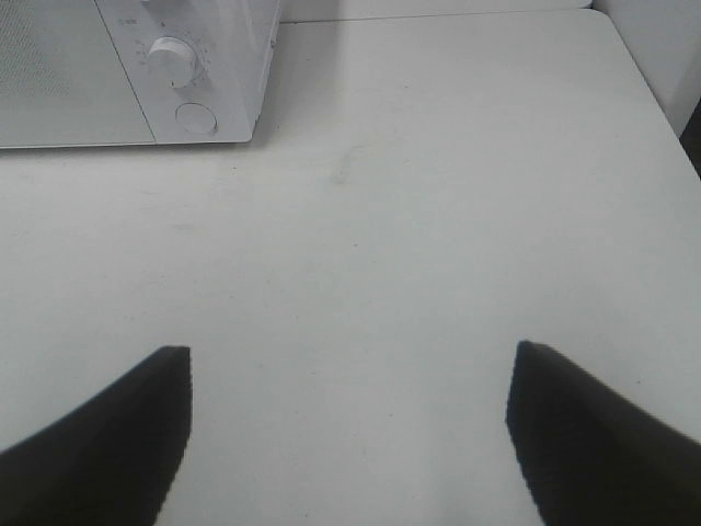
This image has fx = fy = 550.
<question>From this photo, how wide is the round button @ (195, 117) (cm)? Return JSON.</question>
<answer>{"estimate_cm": 3}</answer>
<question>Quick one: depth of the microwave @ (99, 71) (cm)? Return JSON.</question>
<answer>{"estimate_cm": 46}</answer>
